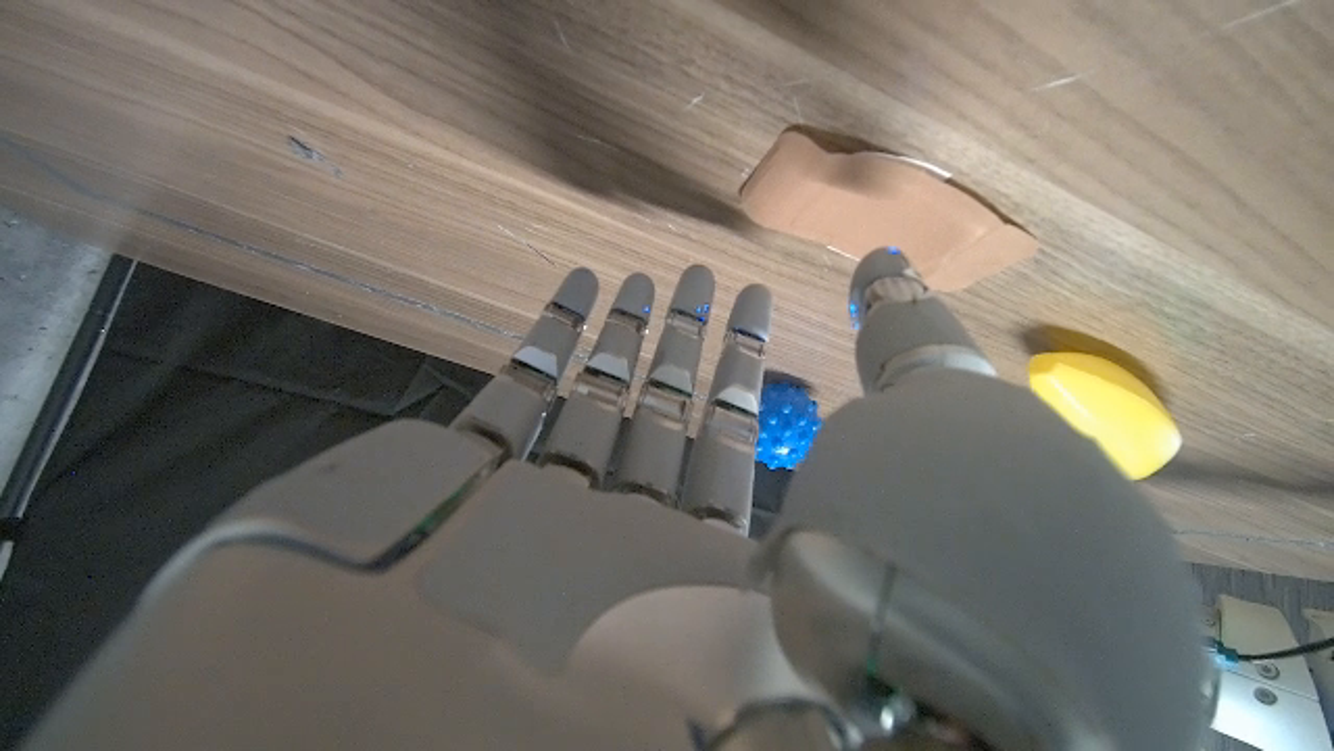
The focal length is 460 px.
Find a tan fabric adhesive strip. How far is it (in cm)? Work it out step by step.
Pixel: (859, 201)
Edge pixels: (758, 166), (1019, 260)
Span in pixels = sqrt((1019 - 758)^2 + (260 - 166)^2) = 277 px
Real span ≈ 9.9 cm
Distance = focal length * real span / span in pixels = 460 * 9.9 / 277 = 16.4 cm
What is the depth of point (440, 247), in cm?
29.3
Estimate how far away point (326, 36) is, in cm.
15.4
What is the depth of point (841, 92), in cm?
12.5
